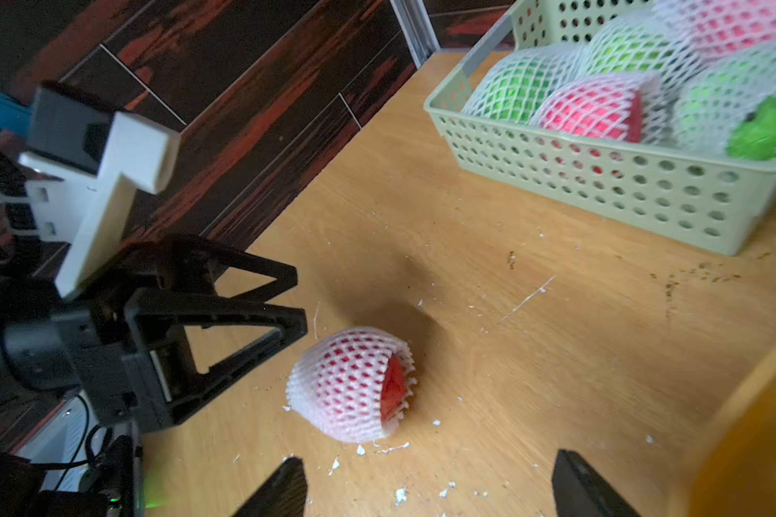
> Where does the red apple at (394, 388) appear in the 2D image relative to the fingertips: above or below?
above
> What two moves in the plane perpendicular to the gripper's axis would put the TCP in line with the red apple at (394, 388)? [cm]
left: 2.2 cm; down: 7.8 cm
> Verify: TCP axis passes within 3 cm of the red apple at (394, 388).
no
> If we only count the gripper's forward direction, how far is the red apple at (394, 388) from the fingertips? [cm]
11.6 cm
